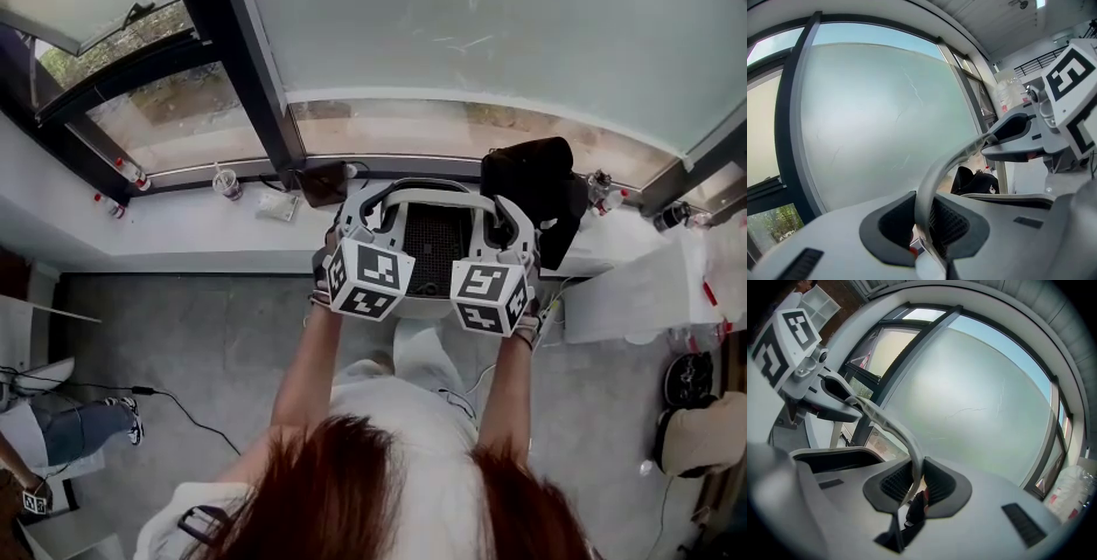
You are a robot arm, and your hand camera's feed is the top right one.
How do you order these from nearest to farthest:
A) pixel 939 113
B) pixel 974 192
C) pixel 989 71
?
pixel 974 192
pixel 939 113
pixel 989 71

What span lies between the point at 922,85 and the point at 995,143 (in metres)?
0.82

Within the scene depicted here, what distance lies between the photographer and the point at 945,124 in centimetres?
86.4

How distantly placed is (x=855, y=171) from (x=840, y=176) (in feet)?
0.26

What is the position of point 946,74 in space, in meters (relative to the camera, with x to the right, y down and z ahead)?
(0.303, -0.807, 1.093)

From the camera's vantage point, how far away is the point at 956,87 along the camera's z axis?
3.815ft

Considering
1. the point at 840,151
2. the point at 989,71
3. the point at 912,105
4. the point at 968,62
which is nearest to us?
the point at 840,151

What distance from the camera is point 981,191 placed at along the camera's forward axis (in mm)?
492

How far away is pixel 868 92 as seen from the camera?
1.750ft

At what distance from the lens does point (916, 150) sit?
2.106ft

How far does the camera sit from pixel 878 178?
0.48 meters

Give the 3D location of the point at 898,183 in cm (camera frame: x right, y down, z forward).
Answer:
(-13.2, 25.0, 53.4)

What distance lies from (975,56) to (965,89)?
132.6 cm

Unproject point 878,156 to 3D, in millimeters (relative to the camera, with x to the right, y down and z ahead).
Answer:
(-233, 88, 503)

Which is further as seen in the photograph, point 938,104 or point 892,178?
point 938,104

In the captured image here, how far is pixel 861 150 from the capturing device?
0.46 metres

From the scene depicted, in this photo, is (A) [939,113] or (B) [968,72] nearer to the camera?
(A) [939,113]

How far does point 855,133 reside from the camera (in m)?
0.46

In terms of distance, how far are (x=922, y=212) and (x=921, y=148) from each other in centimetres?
59.4

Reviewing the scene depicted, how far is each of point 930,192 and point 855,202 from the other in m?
0.52

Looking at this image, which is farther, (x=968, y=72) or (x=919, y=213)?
(x=968, y=72)

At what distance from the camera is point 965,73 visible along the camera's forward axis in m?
1.21

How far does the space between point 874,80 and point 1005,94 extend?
101.0cm
